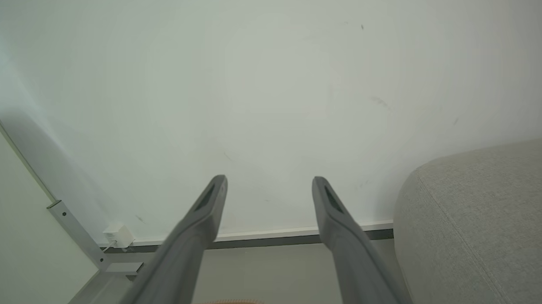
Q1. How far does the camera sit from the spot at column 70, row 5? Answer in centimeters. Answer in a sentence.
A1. The spot at column 70, row 5 sits about 54.6 centimeters away.

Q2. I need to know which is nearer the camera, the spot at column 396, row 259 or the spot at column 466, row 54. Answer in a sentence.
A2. The spot at column 466, row 54 is closer.

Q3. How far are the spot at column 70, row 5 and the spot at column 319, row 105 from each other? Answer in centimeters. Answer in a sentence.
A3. It comes to 68.4 centimeters.

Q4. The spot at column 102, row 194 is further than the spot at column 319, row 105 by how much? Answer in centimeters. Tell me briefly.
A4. Approximately 28.4 centimeters.

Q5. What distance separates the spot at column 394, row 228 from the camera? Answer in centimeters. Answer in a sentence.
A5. It's roughly 48.2 centimeters from the lens.

